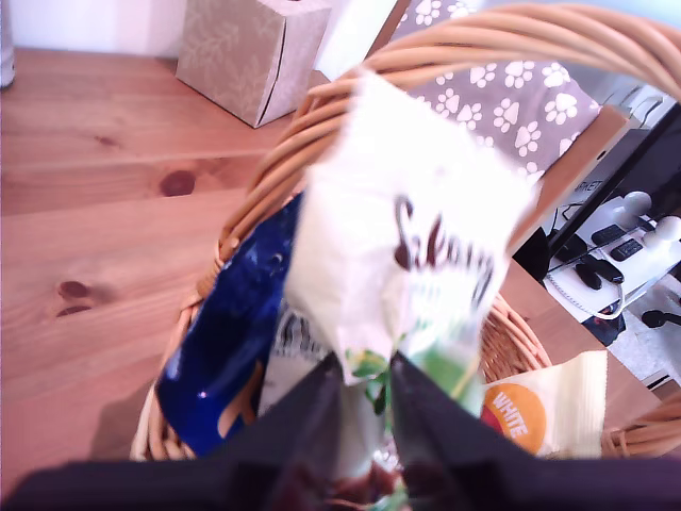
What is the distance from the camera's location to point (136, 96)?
0.49m

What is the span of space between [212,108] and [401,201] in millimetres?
462

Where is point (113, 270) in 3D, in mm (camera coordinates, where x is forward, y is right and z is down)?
(328, -159, 7)

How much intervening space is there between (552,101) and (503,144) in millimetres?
64

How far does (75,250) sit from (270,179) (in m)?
0.24

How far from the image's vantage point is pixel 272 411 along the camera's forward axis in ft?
0.32

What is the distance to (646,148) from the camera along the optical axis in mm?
965

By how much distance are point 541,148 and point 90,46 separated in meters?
0.48

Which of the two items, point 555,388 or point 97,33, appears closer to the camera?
point 555,388

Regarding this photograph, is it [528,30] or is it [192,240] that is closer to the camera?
[528,30]

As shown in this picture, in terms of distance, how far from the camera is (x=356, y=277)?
0.357 feet

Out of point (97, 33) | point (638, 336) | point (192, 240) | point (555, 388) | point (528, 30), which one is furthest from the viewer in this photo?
point (638, 336)

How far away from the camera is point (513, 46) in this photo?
128mm

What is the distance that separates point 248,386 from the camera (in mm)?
145

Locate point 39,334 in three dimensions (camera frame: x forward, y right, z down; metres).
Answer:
(0.278, -0.177, 0.042)

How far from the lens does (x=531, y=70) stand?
51.2 centimetres

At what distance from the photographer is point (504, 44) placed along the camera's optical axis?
128 mm

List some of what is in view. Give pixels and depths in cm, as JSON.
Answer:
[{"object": "dark blue bag", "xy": [230, 330], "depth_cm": 14.5}, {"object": "white egg bag", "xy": [410, 228], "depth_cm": 11.8}]
